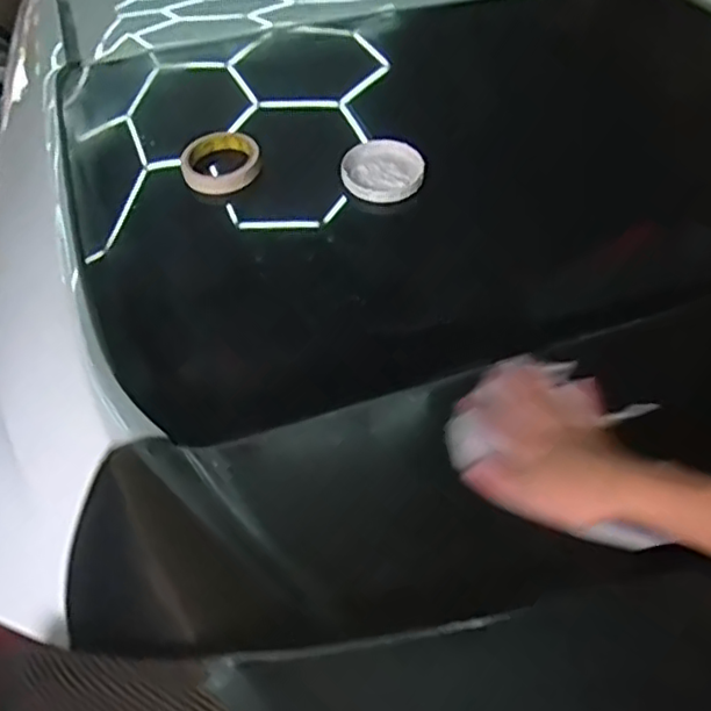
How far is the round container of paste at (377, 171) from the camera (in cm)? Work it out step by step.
Edges: (340, 171), (424, 171)
Physical span ~ 10.0 cm
Apparent span = 424 - 340 = 84 px
Focal length ~ 720 px
Depth = focal length * physical span / apparent span = 720 * 10.0 / 84 = 85.7 cm
